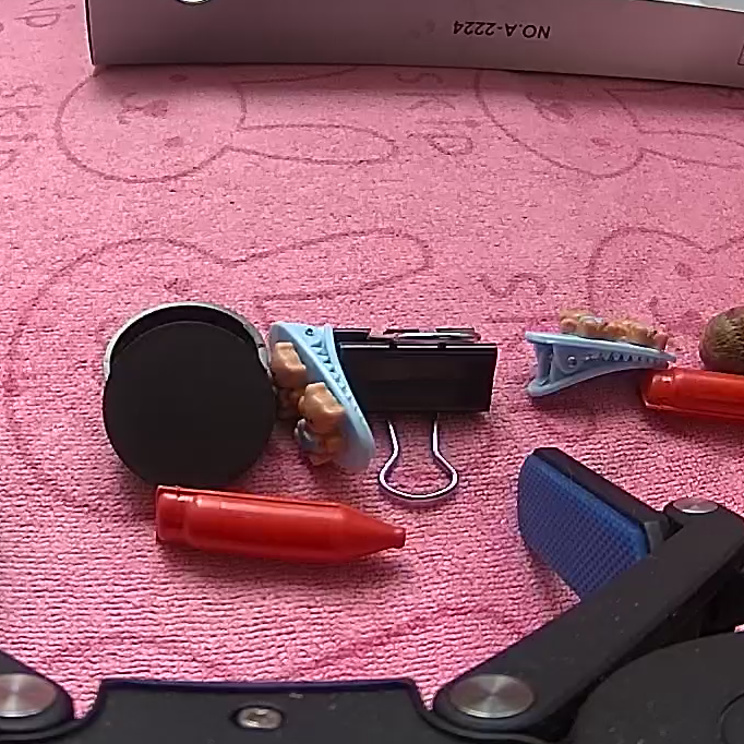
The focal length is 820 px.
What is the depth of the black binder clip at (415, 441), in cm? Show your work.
Real size ~ 3.6 cm
Endpoints: (415, 330), (415, 504)
Size in pixels = 504 - 330 = 174 px
Depth = focal length * real size / size in pixels = 820 * 3.6 / 174 = 17.0 cm
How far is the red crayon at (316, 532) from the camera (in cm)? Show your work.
Real size ~ 4.6 cm
Endpoints: (154, 516), (404, 541)
Size in pixels = sqrt((404 - 154)**2 + (541 - 516)**2) = 251 px
Depth = focal length * real size / size in pixels = 820 * 4.6 / 251 = 15.0 cm
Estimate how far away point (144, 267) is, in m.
0.206
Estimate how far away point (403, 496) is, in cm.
15.5
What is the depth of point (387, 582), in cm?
14.2
